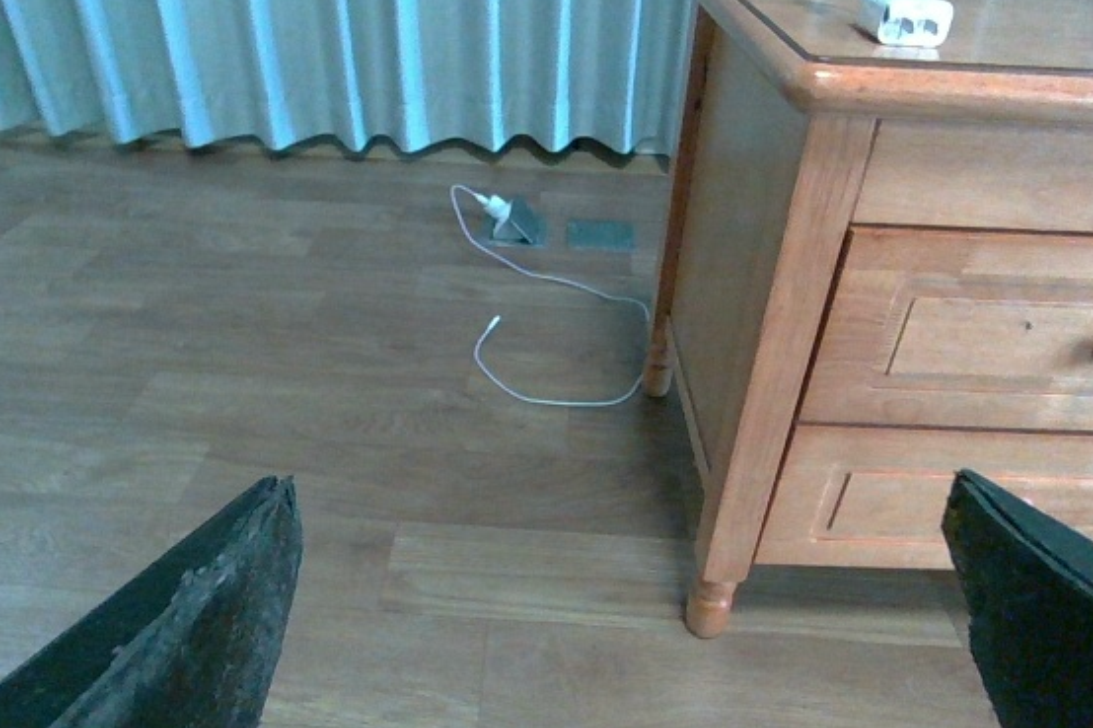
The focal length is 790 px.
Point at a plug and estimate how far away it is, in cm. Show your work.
Location: (898, 16)
Opposite edges: (860, 12), (950, 22)
Size in pixels = √((950 - 860)² + (22 - 12)²) = 91 px
Physical size ≈ 5.1 cm
Depth = focal length × physical size / size in pixels = 790 × 5.1 / 91 = 44.3 cm
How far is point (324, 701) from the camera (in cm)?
65.4
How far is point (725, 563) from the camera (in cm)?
64.3
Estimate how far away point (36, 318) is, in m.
1.12
